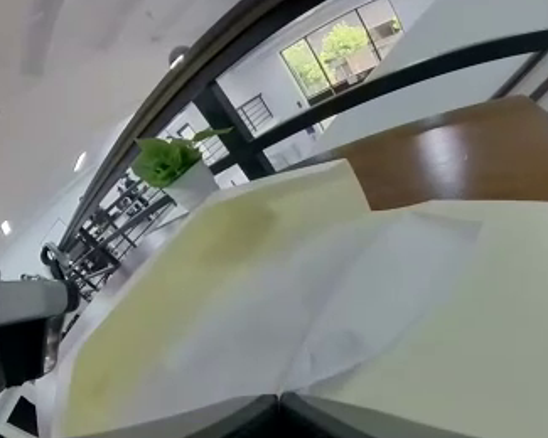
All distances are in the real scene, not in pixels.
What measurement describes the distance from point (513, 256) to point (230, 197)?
10.57 inches

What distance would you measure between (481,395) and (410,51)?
2.003m

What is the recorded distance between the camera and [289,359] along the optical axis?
14.2 centimetres

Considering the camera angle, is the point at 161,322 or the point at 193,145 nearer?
the point at 161,322

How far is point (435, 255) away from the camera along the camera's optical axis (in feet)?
0.476

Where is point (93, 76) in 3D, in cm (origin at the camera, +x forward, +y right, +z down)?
(392.3, -318.2, -269.3)

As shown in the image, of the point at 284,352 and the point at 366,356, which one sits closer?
the point at 366,356

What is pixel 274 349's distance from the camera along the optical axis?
0.154 meters

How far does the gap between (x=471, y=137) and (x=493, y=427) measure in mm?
280

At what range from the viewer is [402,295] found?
13.9cm

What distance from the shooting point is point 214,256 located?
30.1 centimetres

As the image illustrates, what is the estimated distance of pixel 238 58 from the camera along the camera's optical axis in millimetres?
456

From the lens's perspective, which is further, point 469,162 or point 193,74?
point 193,74

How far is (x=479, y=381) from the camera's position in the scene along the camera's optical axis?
0.253 ft

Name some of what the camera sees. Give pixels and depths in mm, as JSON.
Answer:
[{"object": "sheet", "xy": [326, 300], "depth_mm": 166}]

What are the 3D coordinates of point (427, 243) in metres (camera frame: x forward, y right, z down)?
(0.157, 0.104, 0.013)

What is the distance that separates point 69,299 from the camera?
0.493 ft

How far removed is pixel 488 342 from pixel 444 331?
23 mm
